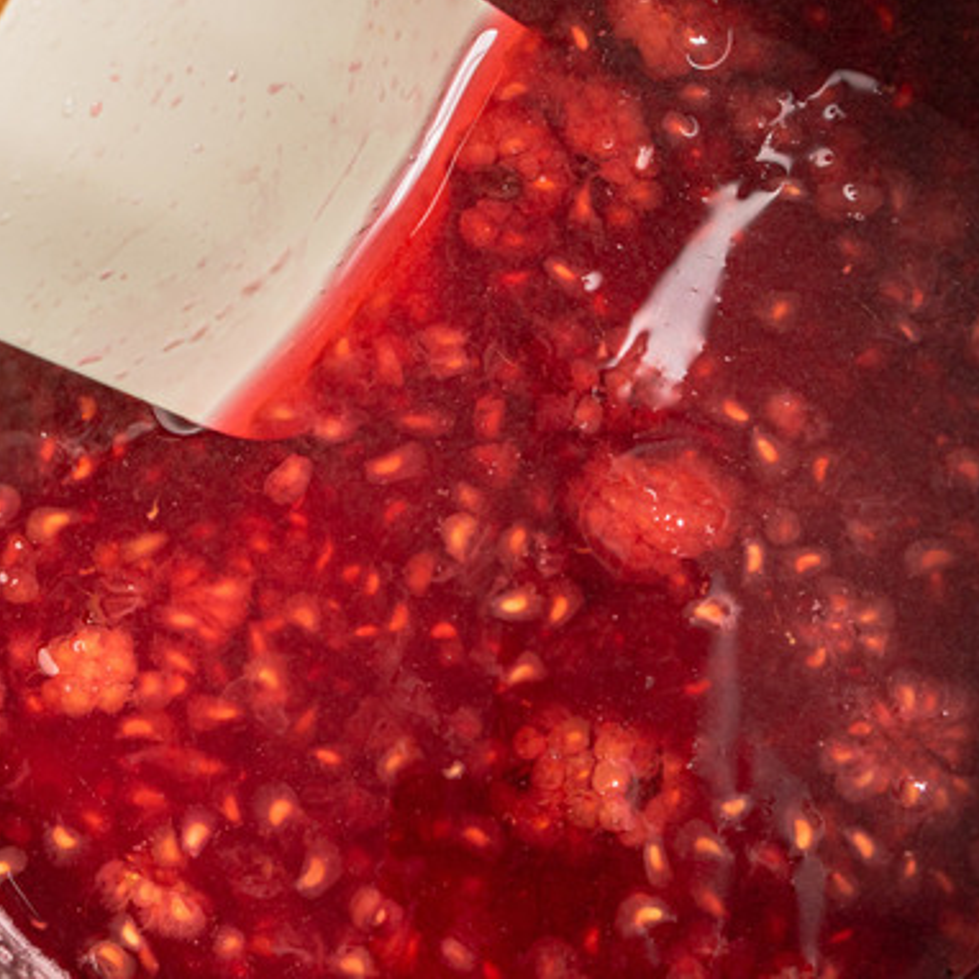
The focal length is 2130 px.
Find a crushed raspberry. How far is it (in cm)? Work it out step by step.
Pixel: (654, 508)
Endpoints: (577, 513), (731, 503)
Span in the image = √((731 - 577)² + (513 - 503)²) = 154 px
Real span ≈ 1.7 cm
Depth = focal length · real span / span in the image = 2130 · 1.7 / 154 = 23.5 cm
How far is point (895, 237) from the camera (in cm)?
23.9
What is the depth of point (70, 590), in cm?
24.1
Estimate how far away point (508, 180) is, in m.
0.245
